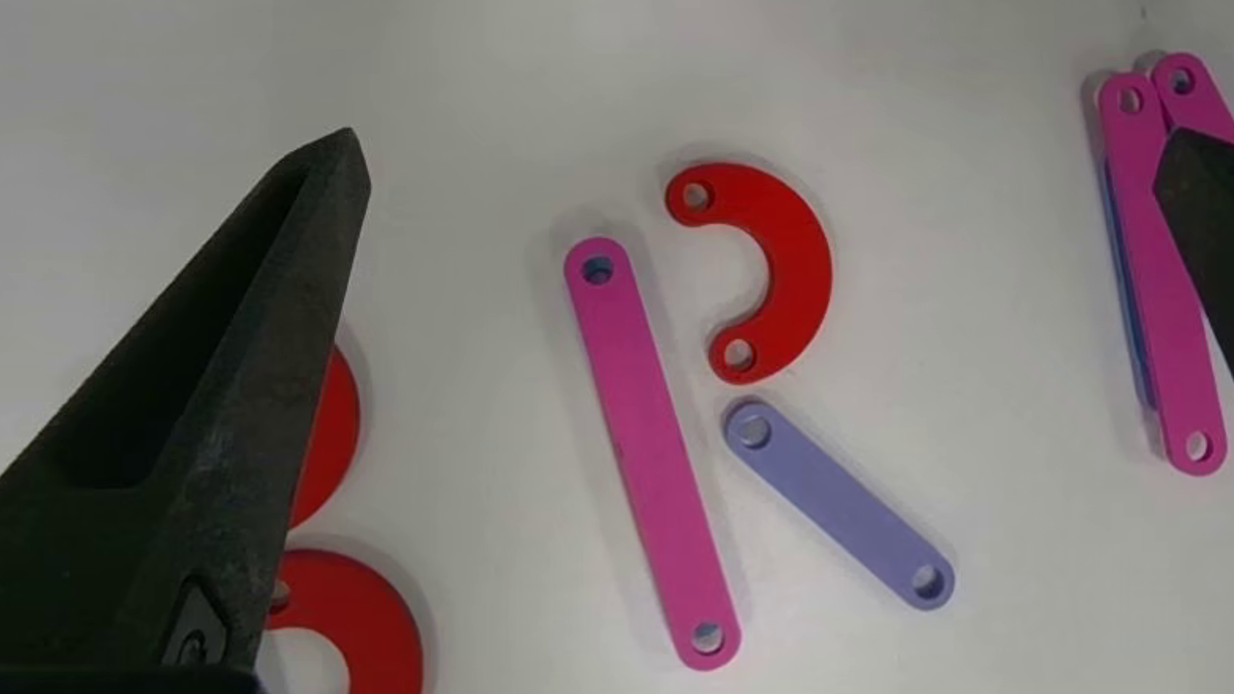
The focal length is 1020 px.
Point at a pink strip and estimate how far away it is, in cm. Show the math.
Pixel: (641, 420)
Edges: (587, 241), (715, 668)
Size in the image = √((715 - 587)² + (668 - 241)²) = 446 px
Physical size ≈ 13.2 cm
Distance = focal length × physical size / size in the image = 1020 × 13.2 / 446 = 30.2 cm
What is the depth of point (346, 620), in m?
0.291
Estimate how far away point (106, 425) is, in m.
0.081
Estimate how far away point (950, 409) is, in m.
0.323
